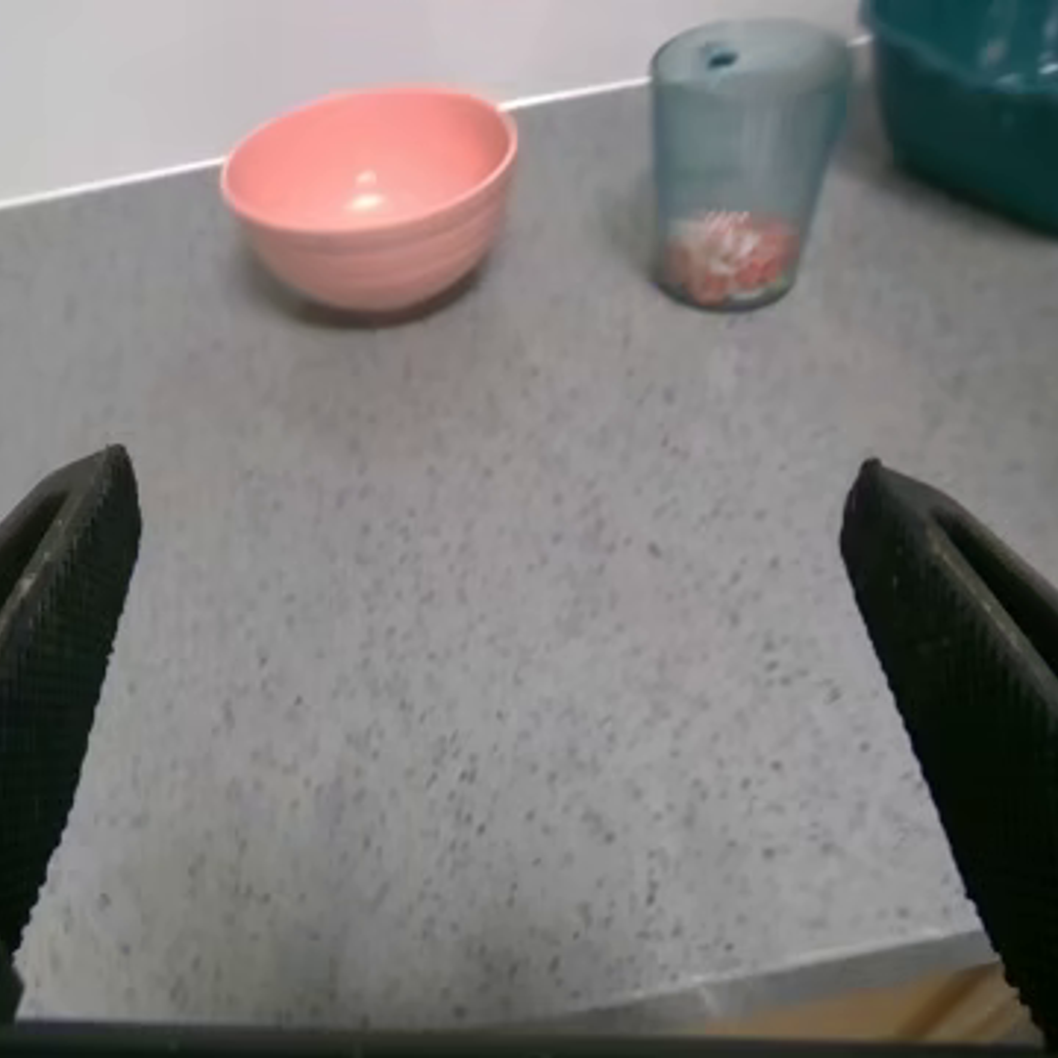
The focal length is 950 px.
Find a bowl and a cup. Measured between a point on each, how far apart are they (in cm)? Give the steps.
Bowl: pixel (368, 195), depth ~ 53.2 cm
Cup: pixel (750, 168), depth ~ 40.3 cm
Gap in the image plane ~ 17.1 cm
Depth gap = 53.2 - 40.3 = 12.9 cm
Straight-line distance = sqrt(gap in the image plane**2 + depth gap**2) = sqrt(17.1**2 + 12.9**2) = 21.4 cm
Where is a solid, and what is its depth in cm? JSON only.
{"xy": [733, 257], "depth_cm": 43.7}
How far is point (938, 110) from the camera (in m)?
0.460
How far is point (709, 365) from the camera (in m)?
0.438
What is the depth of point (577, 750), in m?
0.315
